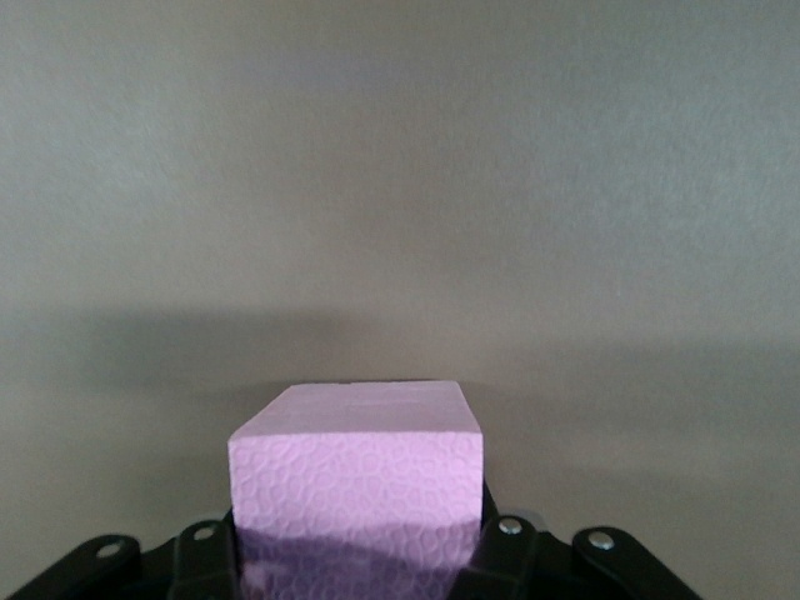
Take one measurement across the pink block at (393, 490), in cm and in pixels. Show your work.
Real size ≈ 5.7 cm
Edges: (231, 490), (481, 490)
Apparent size = 481 - 231 = 250 px
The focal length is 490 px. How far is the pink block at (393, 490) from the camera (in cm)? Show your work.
Depth = focal length × real size / apparent size = 490 × 5.7 / 250 = 11.2 cm
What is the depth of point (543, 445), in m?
0.18
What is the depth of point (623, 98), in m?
0.17
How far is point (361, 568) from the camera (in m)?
0.11
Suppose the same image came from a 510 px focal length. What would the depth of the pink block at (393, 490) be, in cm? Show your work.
Depth = focal length × real size / apparent size = 510 × 5.7 / 250 = 11.6 cm
